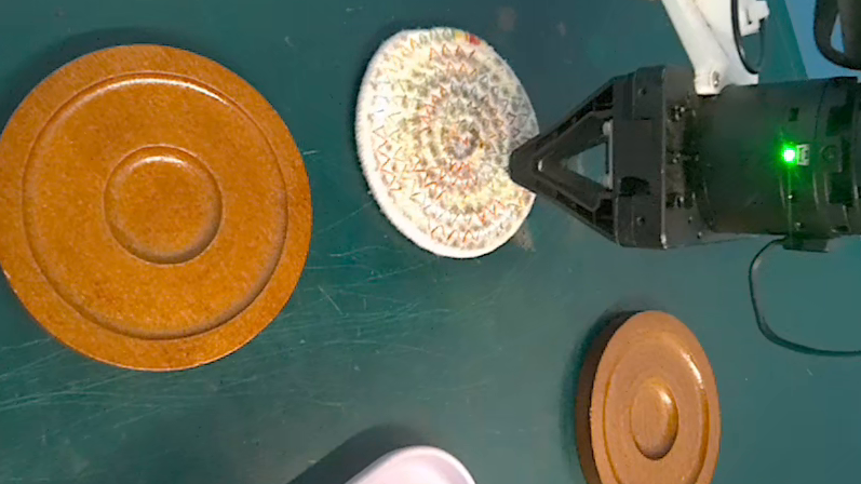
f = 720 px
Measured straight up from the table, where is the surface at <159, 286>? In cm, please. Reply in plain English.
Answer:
It's 0.0 cm up.
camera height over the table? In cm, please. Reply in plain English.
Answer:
It's 27.5 cm up.
